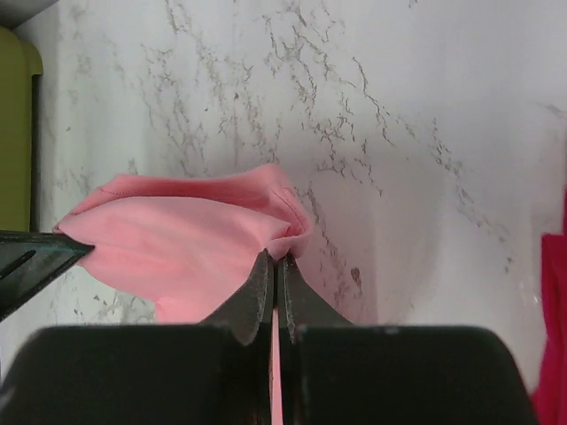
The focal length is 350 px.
depth at pixel column 237, row 143	30.0cm
distance from camera to pixel column 176, row 143	34.4cm
3D dist pixel column 341, row 23 to pixel column 77, row 165	38.1cm
